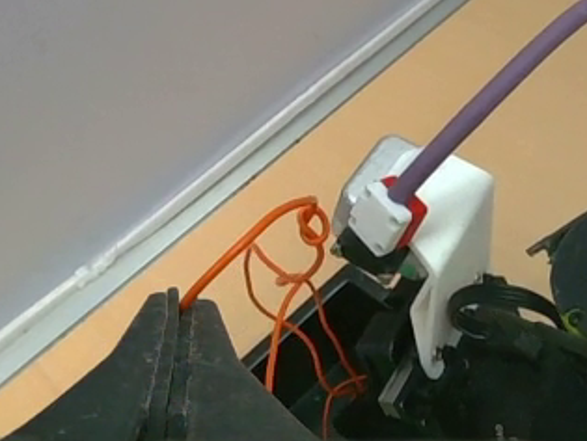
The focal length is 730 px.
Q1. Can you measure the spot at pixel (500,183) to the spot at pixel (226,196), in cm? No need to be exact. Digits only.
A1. 20

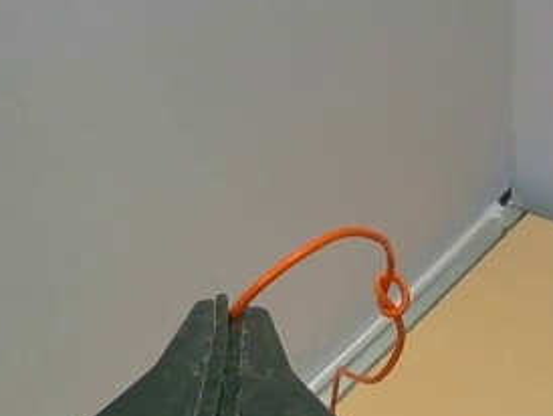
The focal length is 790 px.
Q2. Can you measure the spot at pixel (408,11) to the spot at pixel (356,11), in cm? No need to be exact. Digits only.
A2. 6

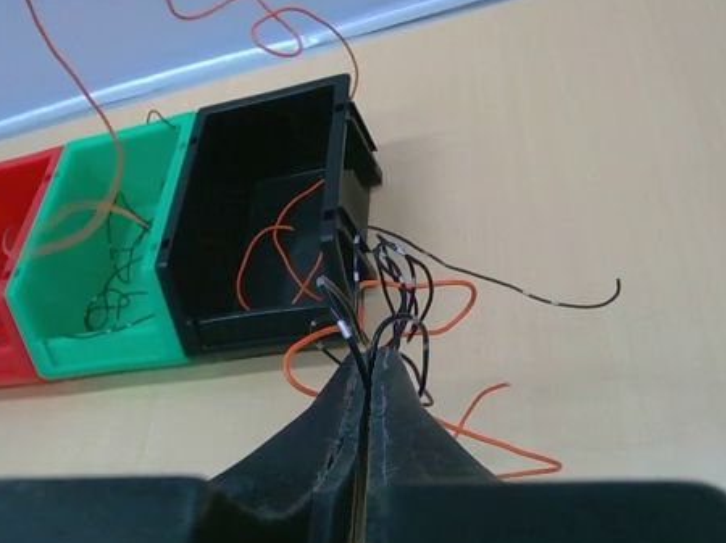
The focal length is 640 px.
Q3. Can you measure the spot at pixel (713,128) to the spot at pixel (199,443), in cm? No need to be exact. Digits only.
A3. 39

